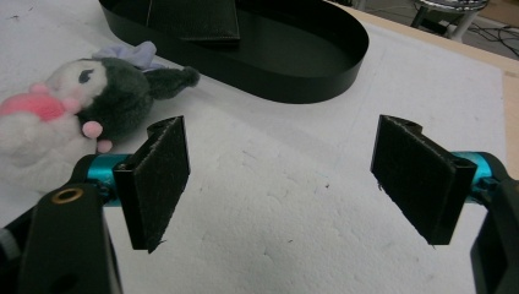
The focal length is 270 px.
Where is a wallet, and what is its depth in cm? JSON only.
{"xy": [197, 21], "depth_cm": 27.9}
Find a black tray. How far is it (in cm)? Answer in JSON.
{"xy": [293, 63], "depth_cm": 27.3}
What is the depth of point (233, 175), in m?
0.19
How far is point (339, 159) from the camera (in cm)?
20.2
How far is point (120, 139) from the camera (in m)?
0.18
